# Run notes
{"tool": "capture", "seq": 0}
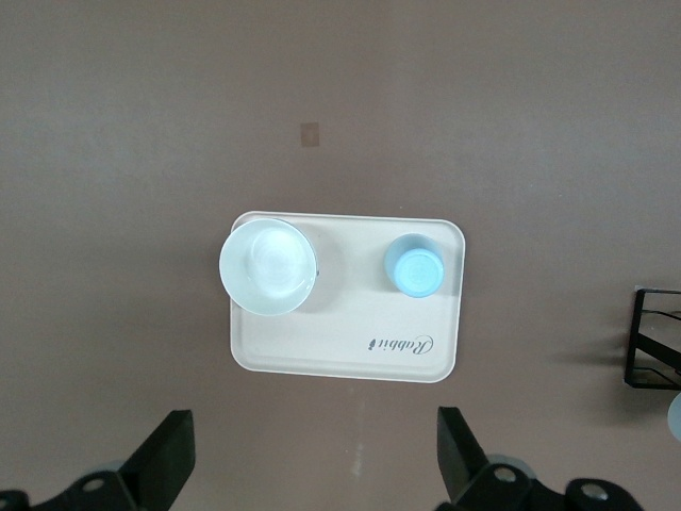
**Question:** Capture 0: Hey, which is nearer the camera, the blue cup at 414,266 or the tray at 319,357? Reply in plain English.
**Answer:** I'd say the blue cup.

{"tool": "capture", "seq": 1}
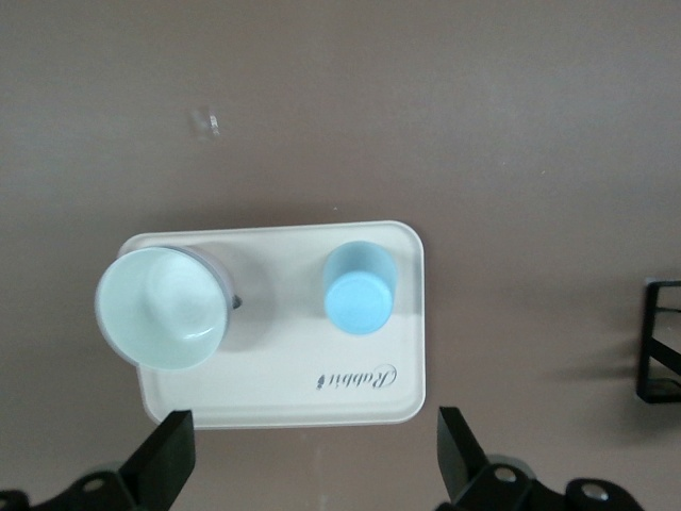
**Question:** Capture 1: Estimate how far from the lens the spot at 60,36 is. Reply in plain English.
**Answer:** Its depth is about 379 mm.

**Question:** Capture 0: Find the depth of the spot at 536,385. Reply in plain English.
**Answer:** That's 557 mm.

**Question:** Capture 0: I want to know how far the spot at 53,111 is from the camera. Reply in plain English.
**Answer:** I'd say 550 mm.

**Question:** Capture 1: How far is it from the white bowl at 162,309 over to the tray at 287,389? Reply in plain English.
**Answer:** It comes to 157 mm.

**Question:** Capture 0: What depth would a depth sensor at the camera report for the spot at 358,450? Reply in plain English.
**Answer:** Its depth is about 589 mm.

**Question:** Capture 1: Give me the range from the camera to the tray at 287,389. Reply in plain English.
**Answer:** 453 mm or so.

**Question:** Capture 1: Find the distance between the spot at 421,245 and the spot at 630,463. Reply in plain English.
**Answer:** About 350 mm, straight-line.

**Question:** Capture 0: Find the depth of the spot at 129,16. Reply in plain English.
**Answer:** Looks like 526 mm.

